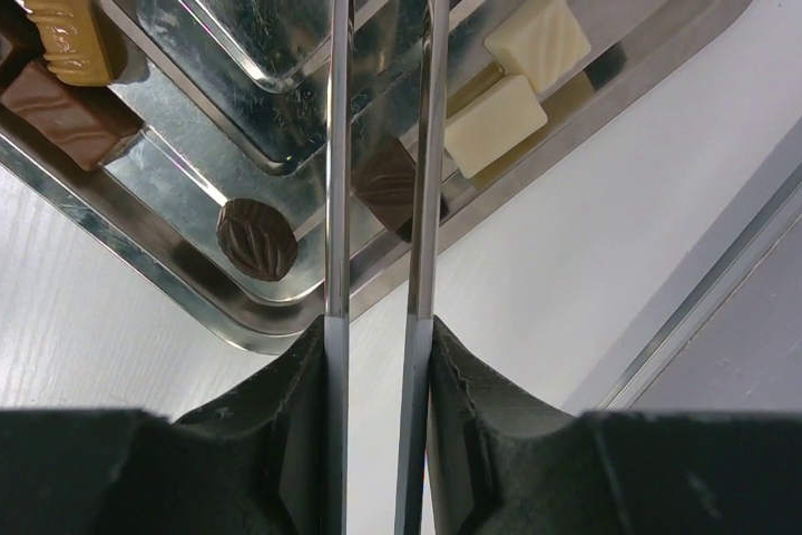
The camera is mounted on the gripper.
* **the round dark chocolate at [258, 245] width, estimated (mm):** 35
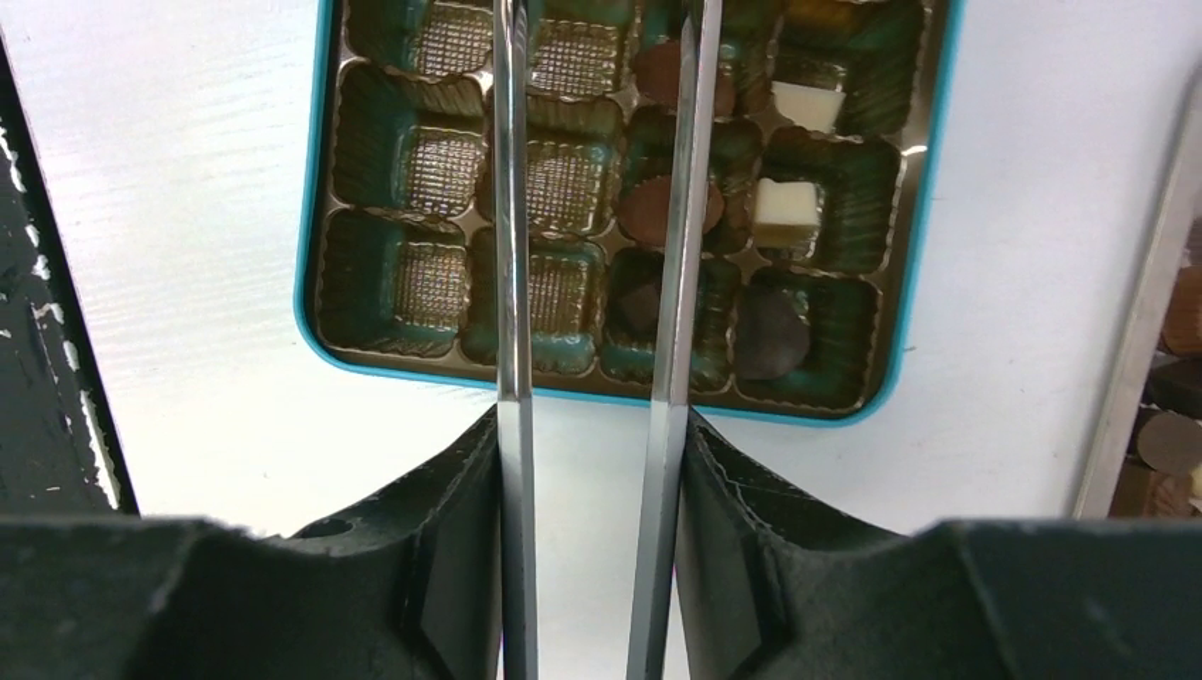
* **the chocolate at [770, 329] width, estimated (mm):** 25
